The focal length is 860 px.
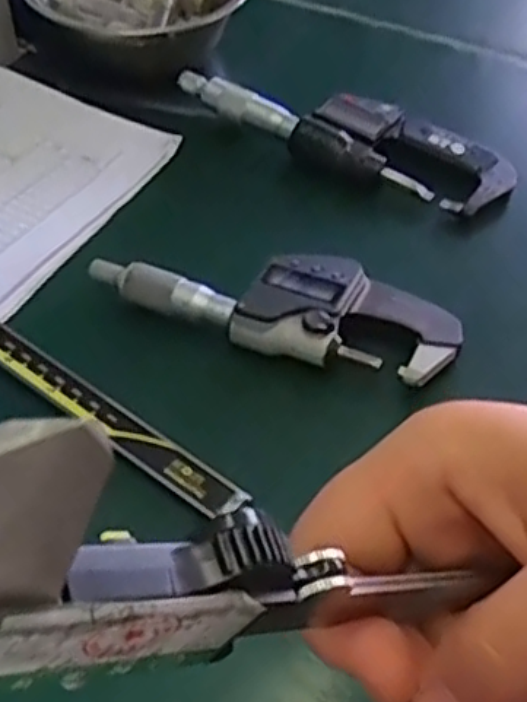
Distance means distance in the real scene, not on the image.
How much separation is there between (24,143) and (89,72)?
6.4 centimetres

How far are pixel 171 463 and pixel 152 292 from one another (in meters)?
0.086

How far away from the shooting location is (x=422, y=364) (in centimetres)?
35.6

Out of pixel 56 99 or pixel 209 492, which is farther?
pixel 56 99

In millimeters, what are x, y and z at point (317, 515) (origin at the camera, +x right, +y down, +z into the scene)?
(12, 37, 189)

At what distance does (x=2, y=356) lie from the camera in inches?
14.43

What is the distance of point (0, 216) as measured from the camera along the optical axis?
0.429 m

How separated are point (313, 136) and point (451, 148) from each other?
73 millimetres

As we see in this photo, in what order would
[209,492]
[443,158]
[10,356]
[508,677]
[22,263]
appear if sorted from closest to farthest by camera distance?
[508,677]
[209,492]
[10,356]
[22,263]
[443,158]

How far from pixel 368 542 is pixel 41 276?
0.866ft

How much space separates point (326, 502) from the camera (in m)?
0.189

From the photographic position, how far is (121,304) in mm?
394

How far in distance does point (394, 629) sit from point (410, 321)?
215mm

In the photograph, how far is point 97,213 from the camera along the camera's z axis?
0.433m

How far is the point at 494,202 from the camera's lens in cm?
43.9

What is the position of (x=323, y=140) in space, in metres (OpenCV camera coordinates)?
(0.031, -0.108, 0.451)

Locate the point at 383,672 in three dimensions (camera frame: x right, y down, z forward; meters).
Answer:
(0.025, 0.066, 0.173)

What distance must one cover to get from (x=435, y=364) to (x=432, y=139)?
0.508 ft

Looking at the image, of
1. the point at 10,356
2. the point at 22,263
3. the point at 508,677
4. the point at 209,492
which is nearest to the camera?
the point at 508,677

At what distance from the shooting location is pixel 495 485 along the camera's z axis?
0.176 m

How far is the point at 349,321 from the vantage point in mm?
375

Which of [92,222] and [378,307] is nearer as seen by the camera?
[378,307]

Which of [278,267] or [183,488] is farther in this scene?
[278,267]
